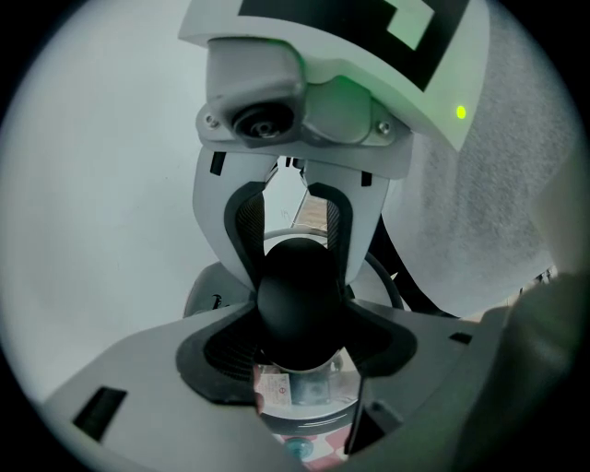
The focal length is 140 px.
**Work out how far point column 194, row 147 is from the round black knob near column 299, row 300. (Unit: inches) Roughly is fine. Use a full sentence.**
The distance from point column 194, row 147 to the round black knob near column 299, row 300 is 19in.

**Tell me the distance from the viewpoint to the round black knob near column 299, row 300. (Unit: inches) Roughly is fine. Use a full sentence.**
The z-distance from the camera to the round black knob near column 299, row 300 is 3in.

**How much farther into the scene does point column 181, row 228 lie than point column 256, row 185, in inches? Roughly is fine. Use a full sentence.**
How much farther point column 181, row 228 is than point column 256, row 185 from the camera: 10in.

**Is point column 183, row 162 less than 8in away from where the picture was taken?**
no

**Point column 256, row 164 and point column 248, row 217: which is further from the camera? Use a full sentence.**
Measured from the camera, the farther of point column 256, row 164 and point column 248, row 217 is point column 248, row 217.

**please estimate depth for point column 194, row 147
(Unit: inches) Roughly is fine. Use a full sentence.**
The camera sees point column 194, row 147 at a depth of 12in.

**Based on this photo, what's the distance between point column 256, row 185 and point column 340, row 213, in inches? Roughly is fine. Use a full sentence.**
The vector from point column 256, row 185 to point column 340, row 213 has a length of 2in.

